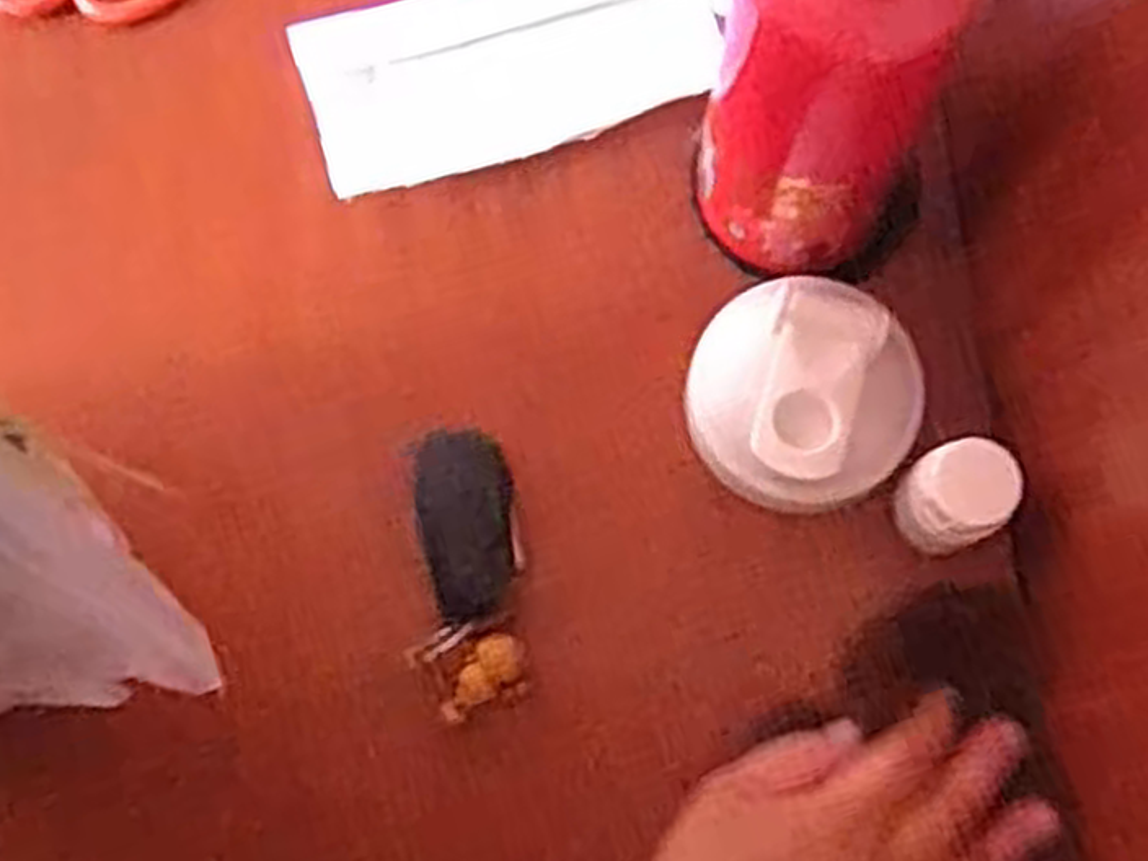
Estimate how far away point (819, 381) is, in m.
0.457
